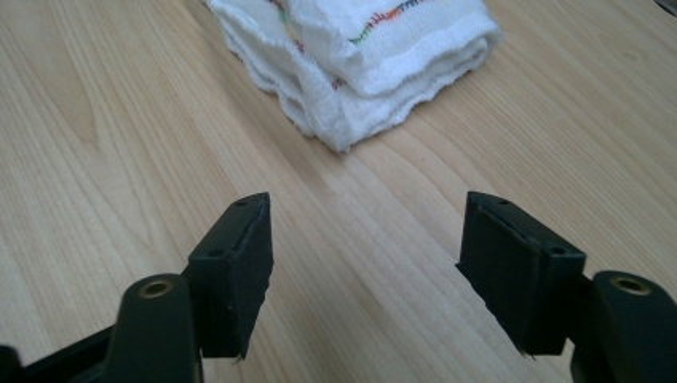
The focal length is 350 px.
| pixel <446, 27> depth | 174 mm |
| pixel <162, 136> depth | 149 mm |
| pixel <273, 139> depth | 158 mm |
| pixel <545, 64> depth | 211 mm |
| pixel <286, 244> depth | 139 mm |
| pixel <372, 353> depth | 128 mm |
